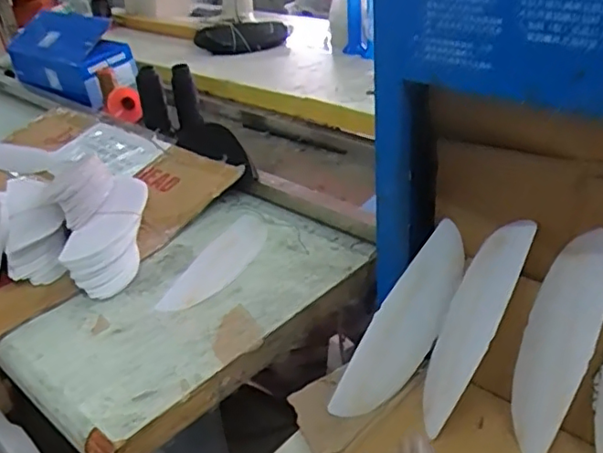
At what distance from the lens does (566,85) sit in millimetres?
398

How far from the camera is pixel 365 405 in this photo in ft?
2.00

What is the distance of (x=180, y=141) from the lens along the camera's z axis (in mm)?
1033

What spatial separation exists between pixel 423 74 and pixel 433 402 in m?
0.31

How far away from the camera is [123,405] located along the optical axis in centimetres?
57.2

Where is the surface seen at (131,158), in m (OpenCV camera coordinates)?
(-0.283, -0.113, 0.995)

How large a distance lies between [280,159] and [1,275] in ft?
1.56

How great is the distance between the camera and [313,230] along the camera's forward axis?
82.4 centimetres

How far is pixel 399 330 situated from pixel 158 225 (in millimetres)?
395

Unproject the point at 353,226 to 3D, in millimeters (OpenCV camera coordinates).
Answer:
(69, -1, 804)

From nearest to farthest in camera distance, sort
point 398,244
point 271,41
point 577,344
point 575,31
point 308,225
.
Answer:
point 575,31
point 577,344
point 398,244
point 308,225
point 271,41

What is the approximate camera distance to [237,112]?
3.701 ft

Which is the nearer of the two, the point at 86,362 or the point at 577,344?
the point at 577,344

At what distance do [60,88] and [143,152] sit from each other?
0.42 m

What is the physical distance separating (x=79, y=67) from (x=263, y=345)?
0.82 metres

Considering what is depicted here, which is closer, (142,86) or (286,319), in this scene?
(286,319)

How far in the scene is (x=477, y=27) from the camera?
42.7 cm

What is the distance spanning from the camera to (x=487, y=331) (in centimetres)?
55.2

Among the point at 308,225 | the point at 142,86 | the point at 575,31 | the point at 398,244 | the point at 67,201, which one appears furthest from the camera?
the point at 142,86

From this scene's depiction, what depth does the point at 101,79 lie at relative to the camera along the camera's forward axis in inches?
48.93

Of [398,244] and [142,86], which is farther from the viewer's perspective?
[142,86]

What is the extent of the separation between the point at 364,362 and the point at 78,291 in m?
0.35

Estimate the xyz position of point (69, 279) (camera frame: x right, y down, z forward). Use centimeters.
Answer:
(-28.2, 6.5, 73.0)
